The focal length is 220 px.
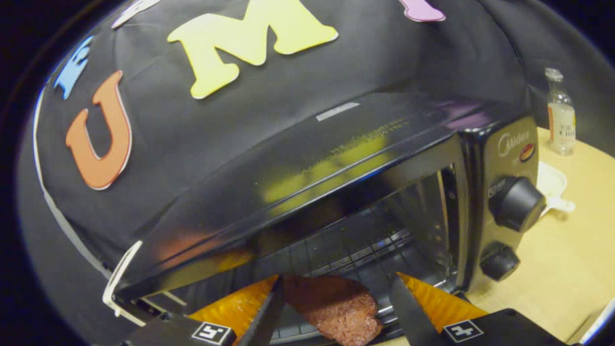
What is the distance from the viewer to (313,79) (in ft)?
1.42

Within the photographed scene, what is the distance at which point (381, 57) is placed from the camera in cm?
42.8

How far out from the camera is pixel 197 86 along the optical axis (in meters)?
0.41

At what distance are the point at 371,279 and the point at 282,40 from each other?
543mm

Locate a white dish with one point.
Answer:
[550,185]

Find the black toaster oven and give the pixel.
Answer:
[332, 153]

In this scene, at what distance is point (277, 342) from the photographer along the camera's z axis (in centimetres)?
14.2

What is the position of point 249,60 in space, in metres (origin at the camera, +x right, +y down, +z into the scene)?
(-0.140, -0.295, 0.409)

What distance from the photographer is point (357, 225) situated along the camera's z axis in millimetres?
266

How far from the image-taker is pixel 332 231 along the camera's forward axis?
10.95 inches

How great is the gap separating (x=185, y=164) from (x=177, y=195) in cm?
8.7

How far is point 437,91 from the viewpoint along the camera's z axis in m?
0.46

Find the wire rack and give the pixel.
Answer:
[359, 245]

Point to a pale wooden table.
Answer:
[579,265]

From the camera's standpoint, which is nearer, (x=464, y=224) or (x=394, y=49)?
(x=464, y=224)

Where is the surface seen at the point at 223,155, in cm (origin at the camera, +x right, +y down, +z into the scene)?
(-18.6, -4.9, 44.6)

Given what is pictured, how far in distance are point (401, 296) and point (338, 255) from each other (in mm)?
131

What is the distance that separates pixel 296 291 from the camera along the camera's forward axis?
6.39 inches

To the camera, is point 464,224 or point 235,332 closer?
point 235,332

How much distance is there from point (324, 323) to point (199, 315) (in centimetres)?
9.5

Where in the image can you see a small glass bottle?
(560, 116)

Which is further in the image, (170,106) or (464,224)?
(170,106)
